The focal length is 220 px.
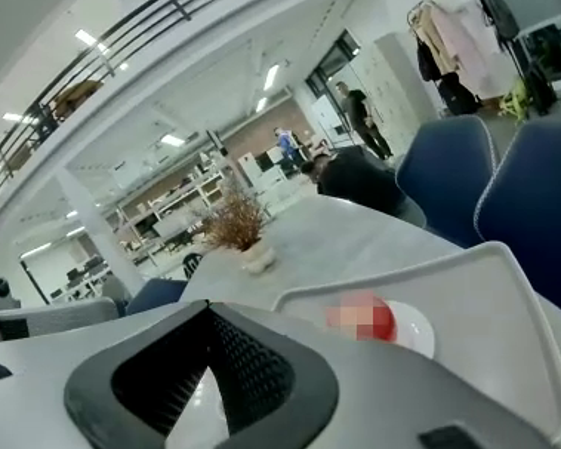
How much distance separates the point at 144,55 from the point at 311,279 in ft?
9.38

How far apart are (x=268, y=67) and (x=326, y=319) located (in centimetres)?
503.6

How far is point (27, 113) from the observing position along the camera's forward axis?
5.562 ft

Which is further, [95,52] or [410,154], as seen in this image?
[95,52]

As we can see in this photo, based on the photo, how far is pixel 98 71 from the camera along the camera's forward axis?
80.05 inches

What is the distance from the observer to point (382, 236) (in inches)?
20.46

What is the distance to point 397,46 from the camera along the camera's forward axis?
280.3cm

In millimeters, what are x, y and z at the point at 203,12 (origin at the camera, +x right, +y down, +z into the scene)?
(-761, -2615, 1936)

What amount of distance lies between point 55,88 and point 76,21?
2.04 metres

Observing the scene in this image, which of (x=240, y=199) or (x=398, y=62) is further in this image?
(x=398, y=62)

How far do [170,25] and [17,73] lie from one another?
163.78 inches

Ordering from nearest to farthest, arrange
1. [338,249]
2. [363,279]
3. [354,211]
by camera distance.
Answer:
[363,279]
[338,249]
[354,211]

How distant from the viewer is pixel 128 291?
1490 millimetres

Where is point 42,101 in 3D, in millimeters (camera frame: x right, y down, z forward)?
(-3711, -1956, 1907)

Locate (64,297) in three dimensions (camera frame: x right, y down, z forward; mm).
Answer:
(-6729, 2719, 5006)

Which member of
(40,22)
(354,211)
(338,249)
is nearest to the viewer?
(338,249)

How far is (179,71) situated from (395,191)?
2.52 meters

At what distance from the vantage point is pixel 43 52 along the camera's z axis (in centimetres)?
208.1

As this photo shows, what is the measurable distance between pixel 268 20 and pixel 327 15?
2.02 metres

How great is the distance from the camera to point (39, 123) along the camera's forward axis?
6.157 feet

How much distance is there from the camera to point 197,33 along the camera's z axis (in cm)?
188.0

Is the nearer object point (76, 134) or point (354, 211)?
point (354, 211)

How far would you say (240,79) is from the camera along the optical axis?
12.582 feet
